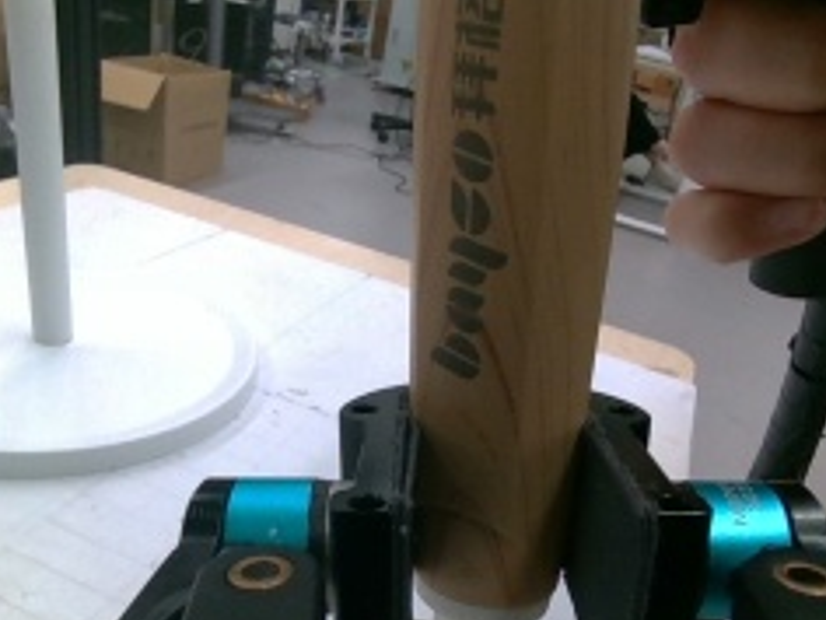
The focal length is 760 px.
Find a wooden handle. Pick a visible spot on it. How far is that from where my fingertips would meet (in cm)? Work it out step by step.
Where the fingertips would meet: pixel (478, 466), depth: about 11.4 cm
Wooden handle: pixel (505, 292), depth: about 8.3 cm
Forward = object depth - fingertip depth = 8.3 - 11.4 = -3.1 cm
Right of the fingertips: about 0.1 cm
Down from the fingertips: about -2.1 cm
Distance = sqrt(forward^2 + right^2 + down^2) = sqrt((-3.1)^2 + 0.1^2 + (-2.1)^2) = 3.7 cm
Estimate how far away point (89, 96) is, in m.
1.35
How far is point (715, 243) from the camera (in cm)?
16.4
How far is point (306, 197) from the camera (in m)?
2.92
